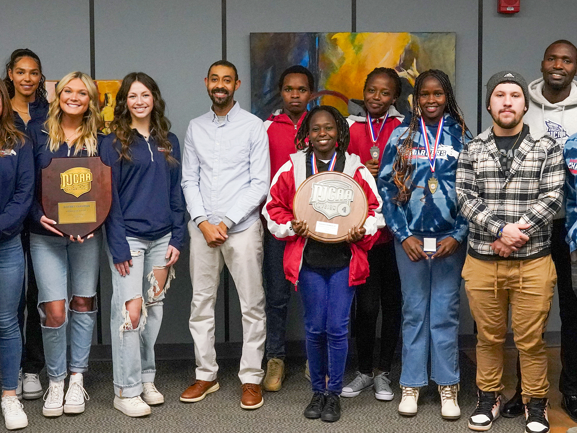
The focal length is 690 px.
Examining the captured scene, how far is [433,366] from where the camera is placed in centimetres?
337

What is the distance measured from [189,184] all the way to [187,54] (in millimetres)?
1192

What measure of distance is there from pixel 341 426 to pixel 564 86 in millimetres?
1939

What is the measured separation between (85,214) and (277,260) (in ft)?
3.46

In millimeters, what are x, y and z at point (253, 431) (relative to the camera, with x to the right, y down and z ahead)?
(-162, 991, 3171)

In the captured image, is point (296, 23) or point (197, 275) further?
point (296, 23)

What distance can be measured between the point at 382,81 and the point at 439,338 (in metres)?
1.33

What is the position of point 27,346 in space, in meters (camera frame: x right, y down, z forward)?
(-1.41, 0.70, 3.74)

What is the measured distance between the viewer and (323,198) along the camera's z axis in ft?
10.4

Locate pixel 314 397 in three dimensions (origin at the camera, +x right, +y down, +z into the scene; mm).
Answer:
(129, 890, 3383)

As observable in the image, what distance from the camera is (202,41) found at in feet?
14.3

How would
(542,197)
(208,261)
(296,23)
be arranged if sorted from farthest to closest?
(296,23) → (208,261) → (542,197)

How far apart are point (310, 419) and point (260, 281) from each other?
29.0 inches

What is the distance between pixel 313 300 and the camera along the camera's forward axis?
325cm

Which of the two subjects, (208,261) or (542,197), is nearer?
(542,197)

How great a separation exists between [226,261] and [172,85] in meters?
1.37

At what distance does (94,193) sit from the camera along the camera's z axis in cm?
323

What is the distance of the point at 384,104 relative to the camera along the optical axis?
359cm

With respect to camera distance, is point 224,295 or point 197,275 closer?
point 197,275

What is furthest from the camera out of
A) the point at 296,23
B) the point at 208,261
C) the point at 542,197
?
the point at 296,23

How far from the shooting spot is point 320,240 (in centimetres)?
315

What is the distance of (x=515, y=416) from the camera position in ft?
10.9

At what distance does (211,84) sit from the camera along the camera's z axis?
3536 millimetres
